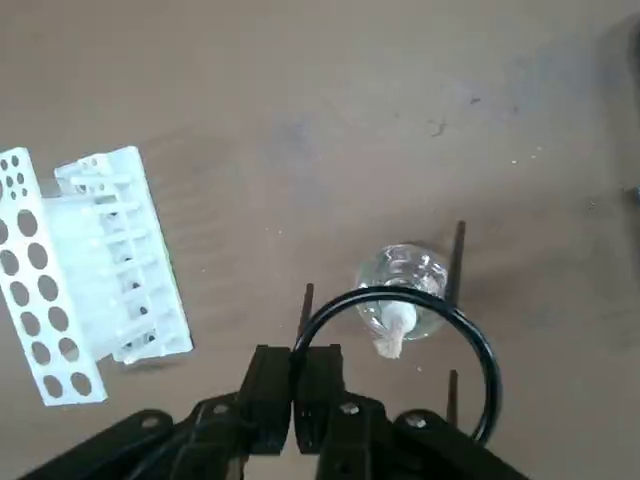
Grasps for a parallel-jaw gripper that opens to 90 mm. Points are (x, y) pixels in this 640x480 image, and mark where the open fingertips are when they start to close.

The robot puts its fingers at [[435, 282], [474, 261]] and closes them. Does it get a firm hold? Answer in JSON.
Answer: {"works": true}

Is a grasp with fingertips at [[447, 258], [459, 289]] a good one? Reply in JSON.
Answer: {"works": true}

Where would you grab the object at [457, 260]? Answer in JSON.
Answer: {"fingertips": [[437, 265], [473, 272]]}

